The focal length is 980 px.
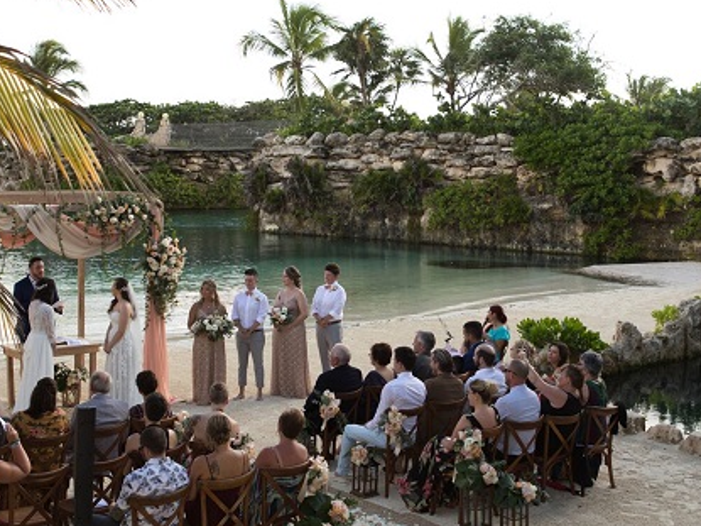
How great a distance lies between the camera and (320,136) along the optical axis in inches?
1668

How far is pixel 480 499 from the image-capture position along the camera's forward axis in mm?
7521

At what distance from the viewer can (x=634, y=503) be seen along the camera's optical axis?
26.7 feet

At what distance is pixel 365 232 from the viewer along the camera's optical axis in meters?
42.2

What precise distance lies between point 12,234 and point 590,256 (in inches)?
1095

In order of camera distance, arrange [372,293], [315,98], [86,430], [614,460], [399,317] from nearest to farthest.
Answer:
[86,430]
[614,460]
[399,317]
[372,293]
[315,98]

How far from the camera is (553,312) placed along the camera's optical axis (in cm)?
1937

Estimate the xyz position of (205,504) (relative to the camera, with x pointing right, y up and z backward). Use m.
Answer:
(-0.92, -1.53, -6.30)

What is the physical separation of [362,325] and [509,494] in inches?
417

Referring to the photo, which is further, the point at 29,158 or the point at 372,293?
the point at 372,293

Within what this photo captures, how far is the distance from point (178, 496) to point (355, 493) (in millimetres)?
2465

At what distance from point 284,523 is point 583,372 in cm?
300

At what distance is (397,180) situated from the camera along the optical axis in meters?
40.7

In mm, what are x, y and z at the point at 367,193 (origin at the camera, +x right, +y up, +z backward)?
(716, 2928, -41282)

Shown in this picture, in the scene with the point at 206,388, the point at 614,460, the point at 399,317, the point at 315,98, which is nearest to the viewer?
the point at 614,460

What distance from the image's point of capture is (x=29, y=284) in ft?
34.8

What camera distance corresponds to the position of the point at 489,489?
7.33 metres

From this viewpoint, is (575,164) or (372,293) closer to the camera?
(372,293)

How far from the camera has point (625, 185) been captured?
1389 inches

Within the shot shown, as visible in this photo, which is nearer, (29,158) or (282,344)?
(29,158)

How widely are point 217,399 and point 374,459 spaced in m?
1.56

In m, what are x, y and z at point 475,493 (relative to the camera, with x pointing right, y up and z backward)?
(0.96, -1.76, -7.58)

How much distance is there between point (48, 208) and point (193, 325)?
7.27 feet
